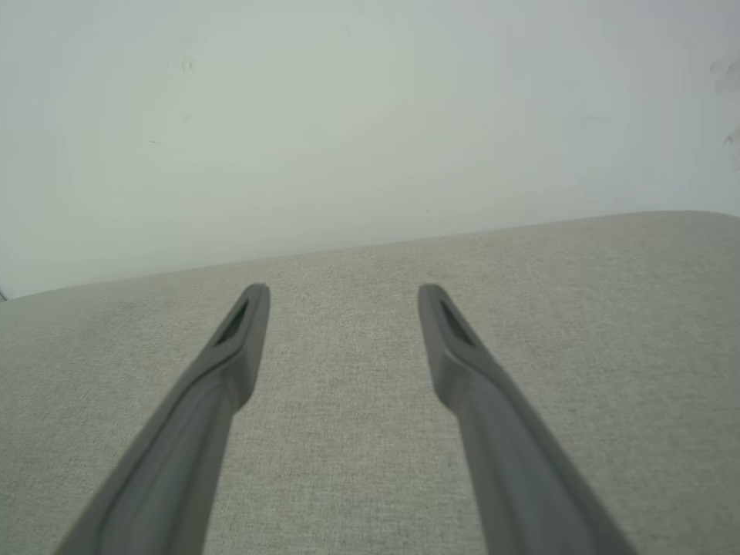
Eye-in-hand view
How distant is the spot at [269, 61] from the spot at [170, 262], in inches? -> 16.0 in
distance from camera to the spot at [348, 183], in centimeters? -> 59.3 cm
